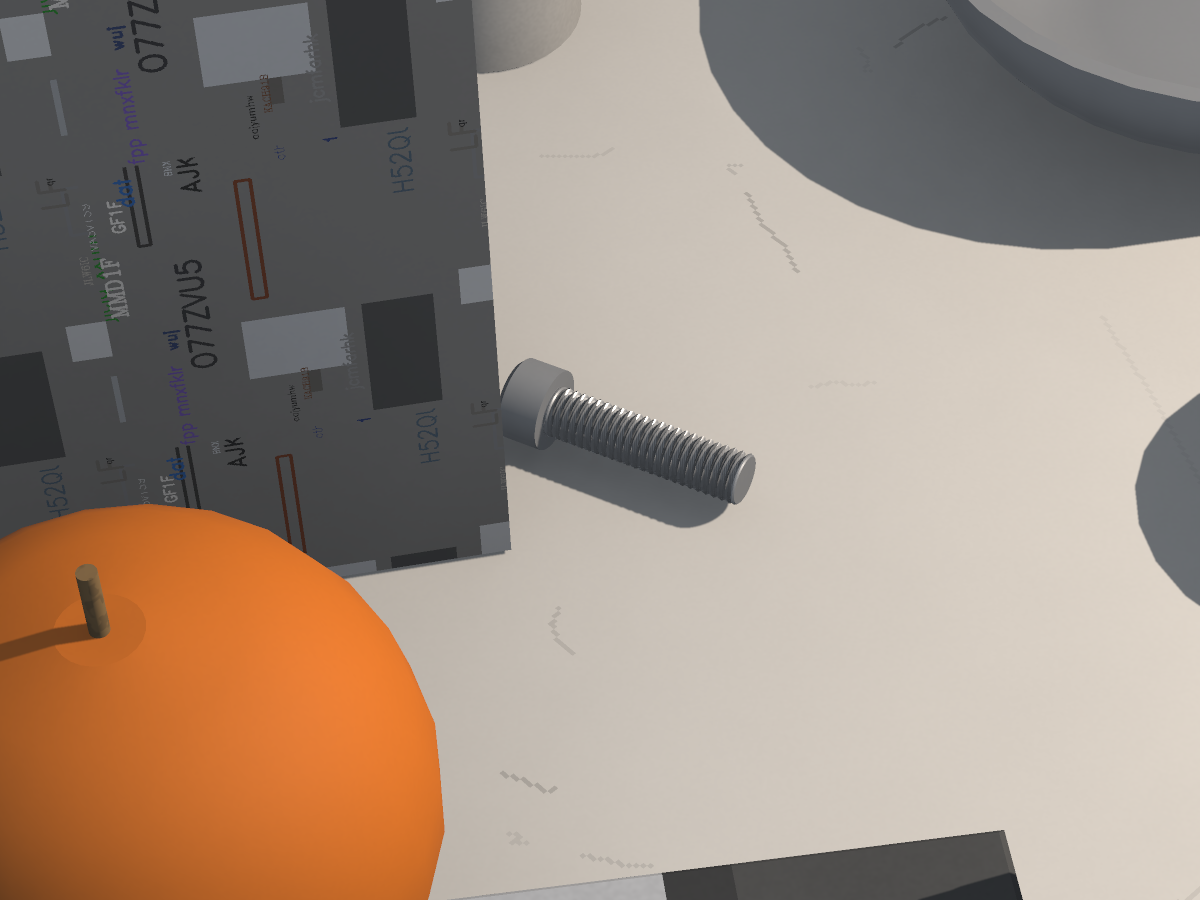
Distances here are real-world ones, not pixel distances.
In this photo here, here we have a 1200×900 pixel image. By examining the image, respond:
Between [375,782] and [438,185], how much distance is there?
0.264 feet

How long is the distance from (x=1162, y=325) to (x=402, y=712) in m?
0.162

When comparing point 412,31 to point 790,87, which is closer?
point 412,31

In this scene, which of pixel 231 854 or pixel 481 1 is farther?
pixel 481 1

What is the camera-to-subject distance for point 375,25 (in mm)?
374

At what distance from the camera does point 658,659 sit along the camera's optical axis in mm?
436

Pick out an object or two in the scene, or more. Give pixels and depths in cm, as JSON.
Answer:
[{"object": "bolt", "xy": [617, 433], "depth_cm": 45.3}]

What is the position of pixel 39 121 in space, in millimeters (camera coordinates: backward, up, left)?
(-375, 40, 67)

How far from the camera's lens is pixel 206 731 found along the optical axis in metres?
0.348

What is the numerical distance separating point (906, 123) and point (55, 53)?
182 mm

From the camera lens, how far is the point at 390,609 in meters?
0.443

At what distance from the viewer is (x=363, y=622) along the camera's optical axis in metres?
0.372

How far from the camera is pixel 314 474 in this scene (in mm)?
430

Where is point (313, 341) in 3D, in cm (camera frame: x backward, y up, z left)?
(-41.1, 1.4, 3.8)

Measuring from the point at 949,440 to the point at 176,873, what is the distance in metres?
0.161

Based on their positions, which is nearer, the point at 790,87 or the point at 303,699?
the point at 303,699

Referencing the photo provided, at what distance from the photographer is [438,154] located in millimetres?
391

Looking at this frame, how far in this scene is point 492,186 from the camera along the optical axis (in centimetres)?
50.2
